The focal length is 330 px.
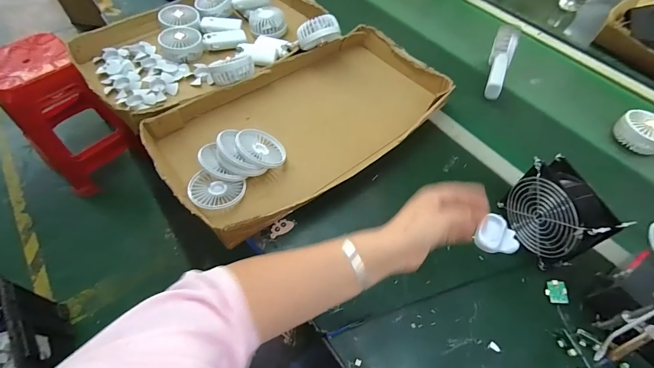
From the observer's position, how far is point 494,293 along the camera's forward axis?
1.509 feet

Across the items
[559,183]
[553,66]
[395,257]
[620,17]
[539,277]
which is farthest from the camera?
[620,17]

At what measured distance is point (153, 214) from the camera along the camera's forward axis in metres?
1.311

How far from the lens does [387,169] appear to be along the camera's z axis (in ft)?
1.910

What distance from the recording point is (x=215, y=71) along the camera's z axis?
628mm

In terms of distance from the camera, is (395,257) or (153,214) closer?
(395,257)

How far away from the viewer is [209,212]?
51.8cm

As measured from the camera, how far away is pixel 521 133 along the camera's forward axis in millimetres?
712

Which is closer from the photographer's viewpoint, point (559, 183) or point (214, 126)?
point (559, 183)

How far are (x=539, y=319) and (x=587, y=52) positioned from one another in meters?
0.696

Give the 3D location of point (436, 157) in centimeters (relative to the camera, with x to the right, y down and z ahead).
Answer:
(19.9, -4.8, 59.4)

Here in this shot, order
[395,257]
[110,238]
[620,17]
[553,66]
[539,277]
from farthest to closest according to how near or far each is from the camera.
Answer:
[110,238] → [620,17] → [553,66] → [539,277] → [395,257]

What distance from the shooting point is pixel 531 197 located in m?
0.469

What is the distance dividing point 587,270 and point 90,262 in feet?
4.722

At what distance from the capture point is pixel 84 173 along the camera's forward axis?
4.119 ft

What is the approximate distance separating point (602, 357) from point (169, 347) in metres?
0.404

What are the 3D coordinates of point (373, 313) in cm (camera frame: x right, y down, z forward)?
(6.3, 17.5, 44.1)

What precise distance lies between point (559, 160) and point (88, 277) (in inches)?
56.34

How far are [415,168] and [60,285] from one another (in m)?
1.259

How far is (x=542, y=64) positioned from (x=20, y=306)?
4.704ft

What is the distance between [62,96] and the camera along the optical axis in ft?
3.694

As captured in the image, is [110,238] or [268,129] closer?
[268,129]

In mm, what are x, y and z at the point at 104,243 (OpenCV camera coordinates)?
(-842, 225, 1234)
